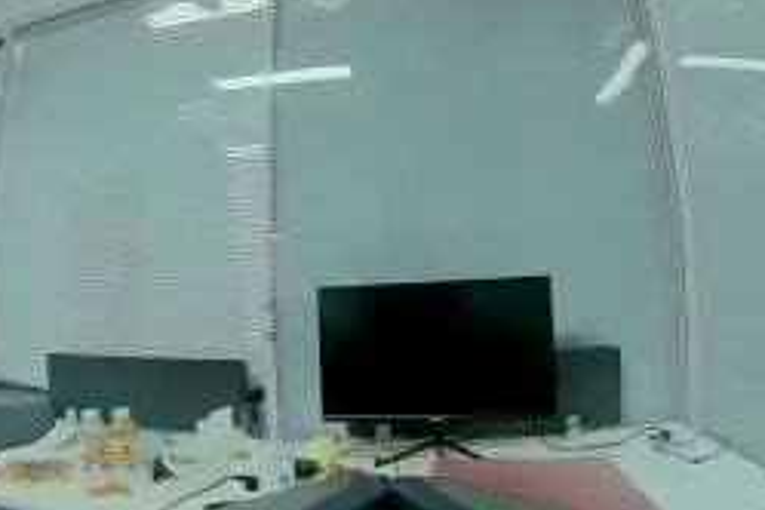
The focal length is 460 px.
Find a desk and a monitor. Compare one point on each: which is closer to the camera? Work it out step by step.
Desk: pixel (720, 490), depth ~ 79.5 cm
Monitor: pixel (434, 348), depth ~ 117.5 cm
Compare the depths: 79.5 < 117.5
Answer: desk
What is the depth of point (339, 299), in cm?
123.0
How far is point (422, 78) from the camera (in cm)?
137.8
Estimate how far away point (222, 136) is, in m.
1.462
